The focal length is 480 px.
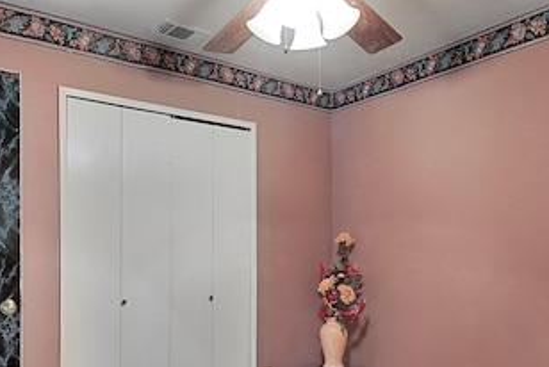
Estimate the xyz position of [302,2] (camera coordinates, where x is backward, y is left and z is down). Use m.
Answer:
(-1.83, -0.09, -0.62)

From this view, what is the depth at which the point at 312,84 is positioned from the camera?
3.95 m

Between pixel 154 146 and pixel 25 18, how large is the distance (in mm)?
956

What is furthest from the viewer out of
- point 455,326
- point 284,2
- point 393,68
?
point 393,68

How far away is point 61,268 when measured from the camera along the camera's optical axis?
2.61 metres

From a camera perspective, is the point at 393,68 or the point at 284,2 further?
the point at 393,68

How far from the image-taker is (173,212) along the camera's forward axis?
10.2 feet

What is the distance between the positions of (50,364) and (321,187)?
93.6 inches

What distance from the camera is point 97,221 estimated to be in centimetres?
278

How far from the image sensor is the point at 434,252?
319 centimetres

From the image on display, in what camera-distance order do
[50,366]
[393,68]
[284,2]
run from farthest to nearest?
[393,68] > [50,366] > [284,2]

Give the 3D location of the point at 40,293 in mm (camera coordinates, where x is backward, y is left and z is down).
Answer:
(-2524, 1301, 611)

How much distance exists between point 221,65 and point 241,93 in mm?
238

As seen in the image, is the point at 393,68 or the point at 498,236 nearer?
the point at 498,236

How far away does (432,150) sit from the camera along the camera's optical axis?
3300 millimetres

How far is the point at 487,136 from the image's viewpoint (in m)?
3.01

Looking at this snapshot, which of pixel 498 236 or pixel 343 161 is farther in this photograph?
pixel 343 161

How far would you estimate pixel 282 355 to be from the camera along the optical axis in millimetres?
3501

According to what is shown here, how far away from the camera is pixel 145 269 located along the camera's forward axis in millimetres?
2939

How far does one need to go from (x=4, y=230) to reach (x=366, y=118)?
260 cm

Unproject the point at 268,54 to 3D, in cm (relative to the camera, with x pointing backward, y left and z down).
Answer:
(-333, 5, -82)

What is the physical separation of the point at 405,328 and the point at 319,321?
0.74 metres

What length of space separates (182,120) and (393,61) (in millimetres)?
1493
